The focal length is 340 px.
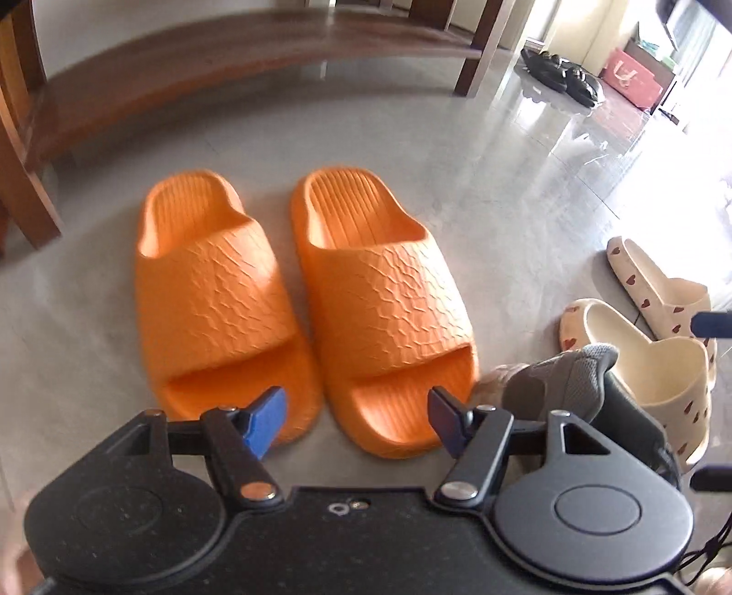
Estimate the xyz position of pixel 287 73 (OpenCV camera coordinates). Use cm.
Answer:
(-11.3, -38.0, 42.8)

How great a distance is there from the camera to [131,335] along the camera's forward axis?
20.7 centimetres

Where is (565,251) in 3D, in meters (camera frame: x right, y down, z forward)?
(0.233, -0.072, 0.329)

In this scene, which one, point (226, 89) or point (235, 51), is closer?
point (235, 51)

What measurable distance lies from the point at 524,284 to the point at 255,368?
24.3 cm

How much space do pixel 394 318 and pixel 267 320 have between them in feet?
0.226

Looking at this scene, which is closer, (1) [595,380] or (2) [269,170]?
(1) [595,380]

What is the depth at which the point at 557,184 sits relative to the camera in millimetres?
404

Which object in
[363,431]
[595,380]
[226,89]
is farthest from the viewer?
[226,89]

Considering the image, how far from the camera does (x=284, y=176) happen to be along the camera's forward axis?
1.001 ft

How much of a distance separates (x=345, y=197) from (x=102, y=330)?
224 mm

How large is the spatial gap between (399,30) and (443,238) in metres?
0.369

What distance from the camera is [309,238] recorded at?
0.230 m

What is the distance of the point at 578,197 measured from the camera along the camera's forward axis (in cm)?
40.1

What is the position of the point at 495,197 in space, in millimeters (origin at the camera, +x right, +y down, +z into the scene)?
(155, -134, 348)

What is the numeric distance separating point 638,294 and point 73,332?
56.7 cm

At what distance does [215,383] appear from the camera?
185 millimetres

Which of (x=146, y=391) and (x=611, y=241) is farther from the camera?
(x=611, y=241)

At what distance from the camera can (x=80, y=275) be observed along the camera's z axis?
0.719ft

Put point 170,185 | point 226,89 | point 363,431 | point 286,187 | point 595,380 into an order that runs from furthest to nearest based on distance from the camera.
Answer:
point 226,89, point 286,187, point 170,185, point 363,431, point 595,380

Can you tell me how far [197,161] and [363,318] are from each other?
0.857 ft

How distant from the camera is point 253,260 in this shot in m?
0.191

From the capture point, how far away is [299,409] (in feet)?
0.621
